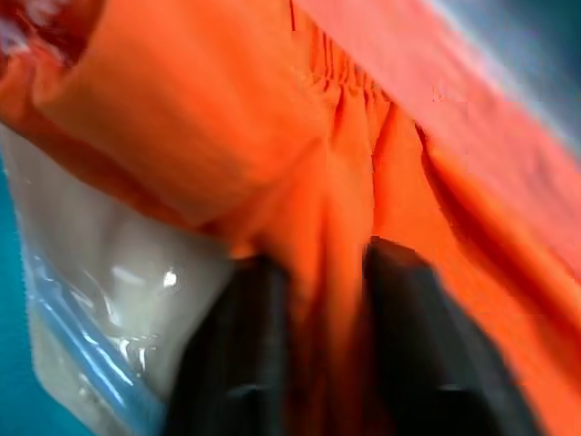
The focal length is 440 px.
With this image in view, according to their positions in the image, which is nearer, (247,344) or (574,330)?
(247,344)

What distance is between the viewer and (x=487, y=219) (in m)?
0.108

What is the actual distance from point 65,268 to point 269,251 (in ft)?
0.153

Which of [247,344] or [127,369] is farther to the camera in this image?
[127,369]

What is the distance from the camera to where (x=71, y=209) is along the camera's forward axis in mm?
91

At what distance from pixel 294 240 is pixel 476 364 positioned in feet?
0.113

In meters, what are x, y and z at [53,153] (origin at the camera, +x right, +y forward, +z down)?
(-0.044, 0.081, -0.012)

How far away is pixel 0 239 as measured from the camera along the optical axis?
0.286ft

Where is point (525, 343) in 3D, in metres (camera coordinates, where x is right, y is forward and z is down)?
(0.056, 0.104, 0.030)

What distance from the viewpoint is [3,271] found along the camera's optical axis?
0.088 m

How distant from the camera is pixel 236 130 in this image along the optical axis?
0.070 meters

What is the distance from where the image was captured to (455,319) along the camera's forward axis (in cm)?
6.7

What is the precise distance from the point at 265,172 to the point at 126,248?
3.8cm

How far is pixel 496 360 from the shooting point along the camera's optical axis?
6.5cm

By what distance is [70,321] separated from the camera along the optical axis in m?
0.091

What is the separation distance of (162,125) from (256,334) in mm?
35

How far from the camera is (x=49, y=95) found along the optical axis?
0.222ft

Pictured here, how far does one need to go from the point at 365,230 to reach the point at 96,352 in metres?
0.061

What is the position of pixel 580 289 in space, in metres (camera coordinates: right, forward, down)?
(0.072, 0.108, 0.018)

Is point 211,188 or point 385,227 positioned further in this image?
point 385,227

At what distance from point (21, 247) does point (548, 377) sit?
12.2cm
